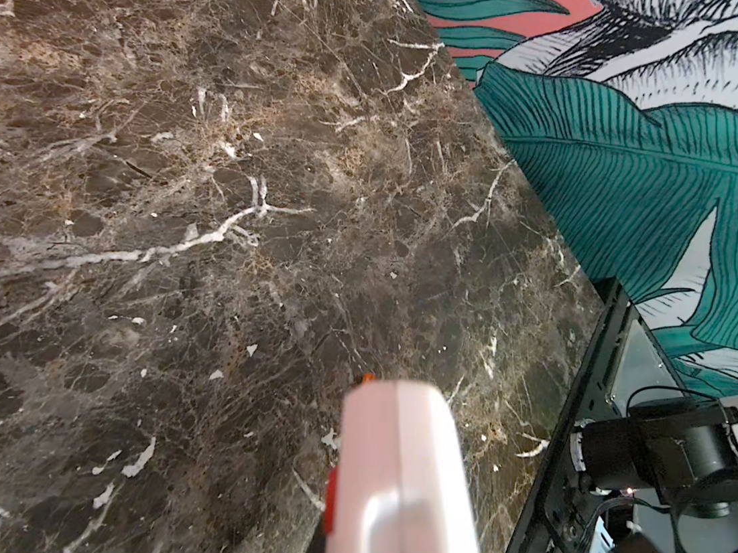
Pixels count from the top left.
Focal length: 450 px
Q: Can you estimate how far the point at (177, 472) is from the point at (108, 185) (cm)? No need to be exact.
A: 17 centimeters.
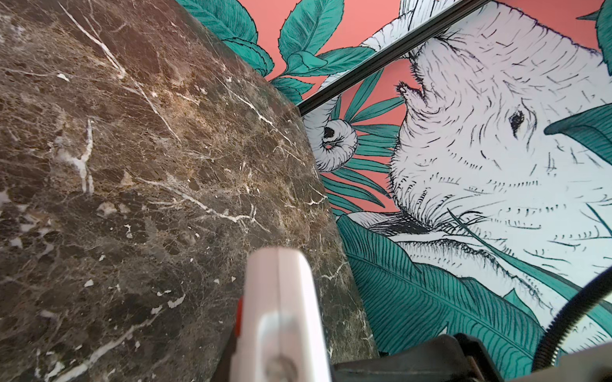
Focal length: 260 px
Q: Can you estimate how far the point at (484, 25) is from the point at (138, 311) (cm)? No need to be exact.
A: 94 centimeters.
